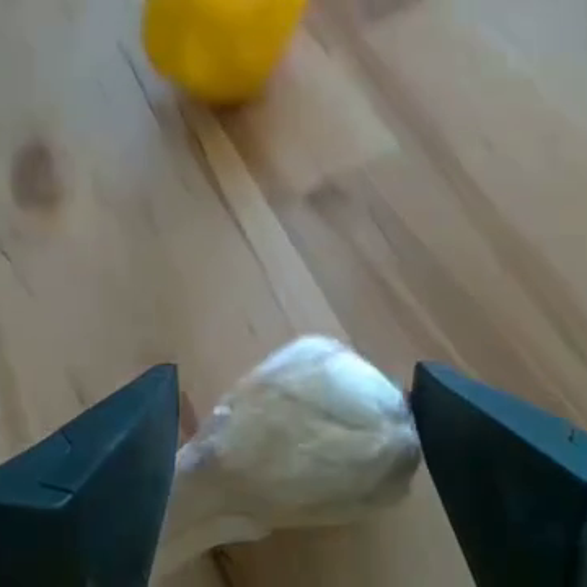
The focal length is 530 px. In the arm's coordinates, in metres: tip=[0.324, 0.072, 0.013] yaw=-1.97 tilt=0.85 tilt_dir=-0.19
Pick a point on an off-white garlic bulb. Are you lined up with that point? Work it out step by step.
Off-white garlic bulb: at (299, 457)
Going straight down, the gripper lands at: (307, 384)
Offset right in the image ≈ -0.001 m
Offset up in the image ≈ -0.015 m
Image right, in the arm's axes = (cos(yaw), sin(yaw)) = (cos(-1.97), sin(-1.97)) = (-0.389, -0.921)
Image up, in the arm's axes = (-sin(yaw), cos(yaw)) = (0.921, -0.389)
Move = offset right × image right + offset up × image up = -0.001 × (-0.389, -0.921) + (-0.015) × (0.921, -0.389) = (-0.013, 0.007) m
Goal = tip + move = (0.324, 0.072) + (-0.013, 0.007) = (0.311, 0.079) m
Distance to move = √((-0.013)² + 0.007²) = 0.015 m
Lined up (within 0.02 m)? 0.015 < 0.02, so yes
